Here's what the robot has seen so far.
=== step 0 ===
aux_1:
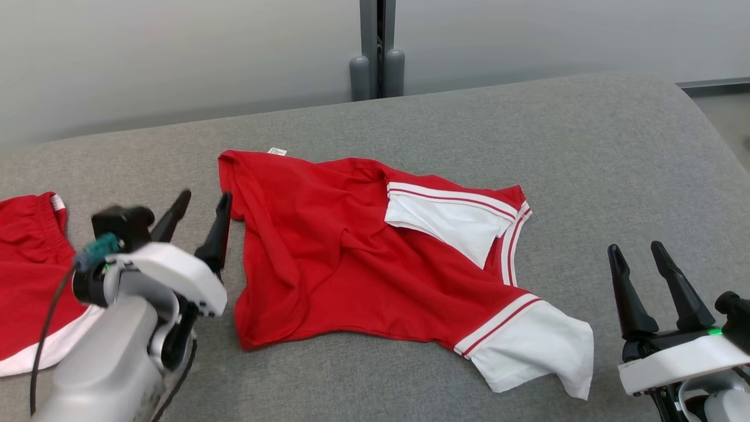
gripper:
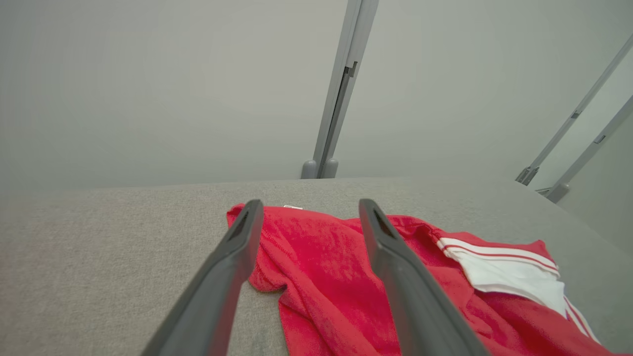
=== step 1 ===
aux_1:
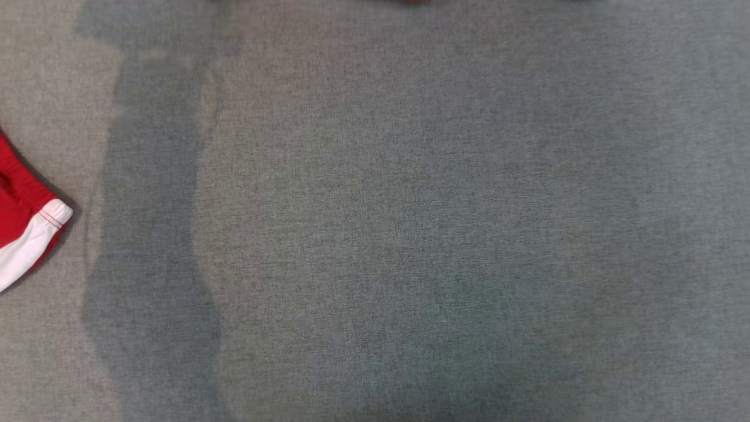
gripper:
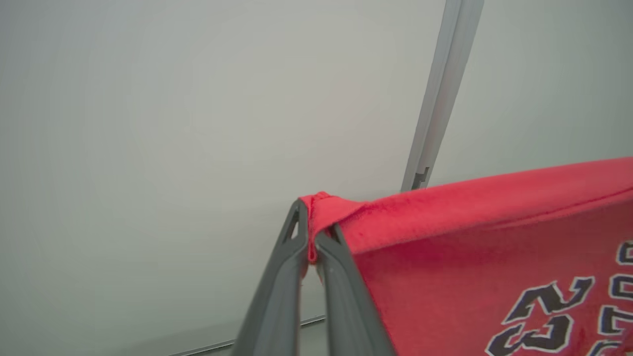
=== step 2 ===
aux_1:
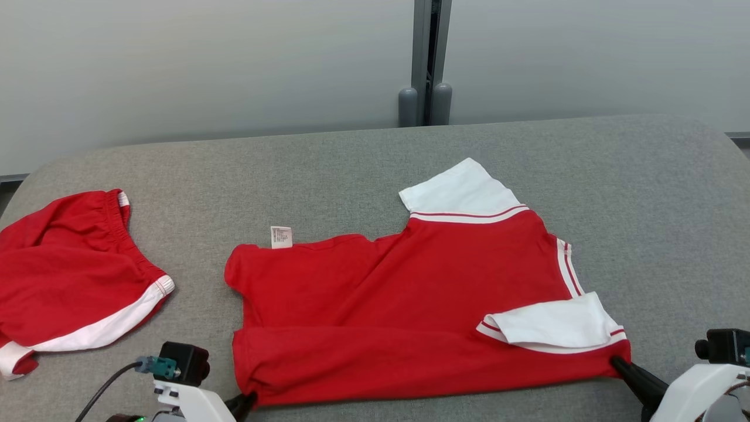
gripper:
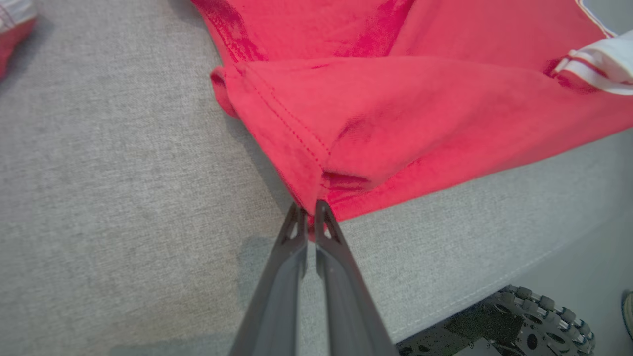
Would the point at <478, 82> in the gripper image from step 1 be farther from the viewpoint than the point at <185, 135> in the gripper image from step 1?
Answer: yes
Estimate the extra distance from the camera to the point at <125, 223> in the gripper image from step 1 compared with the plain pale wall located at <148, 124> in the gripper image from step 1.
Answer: Estimated 5.2 cm.
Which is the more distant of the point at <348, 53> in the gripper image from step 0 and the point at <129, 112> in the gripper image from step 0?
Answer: The point at <348, 53> in the gripper image from step 0.
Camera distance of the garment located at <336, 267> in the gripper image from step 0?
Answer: Somewhere near 21.6 cm.
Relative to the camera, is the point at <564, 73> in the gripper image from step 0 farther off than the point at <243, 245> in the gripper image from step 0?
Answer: yes
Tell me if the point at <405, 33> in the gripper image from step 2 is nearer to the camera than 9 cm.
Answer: no
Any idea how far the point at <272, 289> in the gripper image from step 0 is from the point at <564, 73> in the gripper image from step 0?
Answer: Just about 112.4 cm.
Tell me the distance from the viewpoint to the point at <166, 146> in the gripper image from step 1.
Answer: 29.8 cm.
